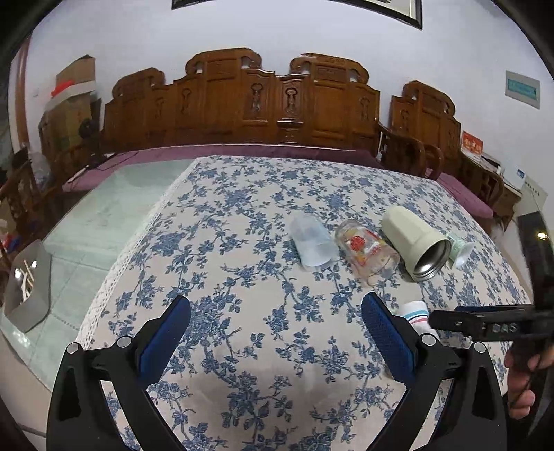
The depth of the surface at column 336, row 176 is 61.6 centimeters.
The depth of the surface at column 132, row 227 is 38.7 centimeters.
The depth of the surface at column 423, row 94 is 101.7 centimeters.
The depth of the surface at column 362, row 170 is 68.5 centimeters.
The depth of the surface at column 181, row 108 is 116.4 centimeters.
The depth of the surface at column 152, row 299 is 26.2 centimeters.
